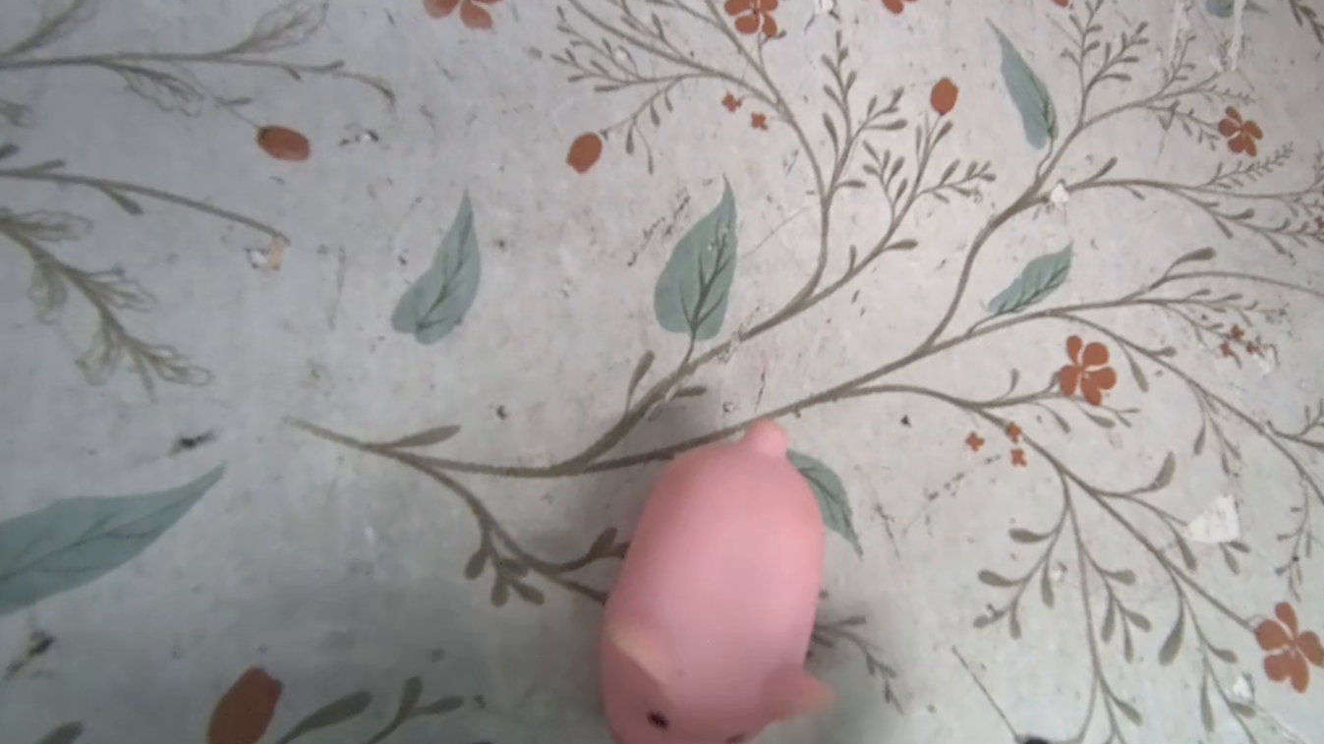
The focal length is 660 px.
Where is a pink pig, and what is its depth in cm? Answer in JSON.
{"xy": [712, 601], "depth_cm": 9.2}
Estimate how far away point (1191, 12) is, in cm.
18.2
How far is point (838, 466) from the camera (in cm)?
12.8
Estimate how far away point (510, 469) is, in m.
0.111
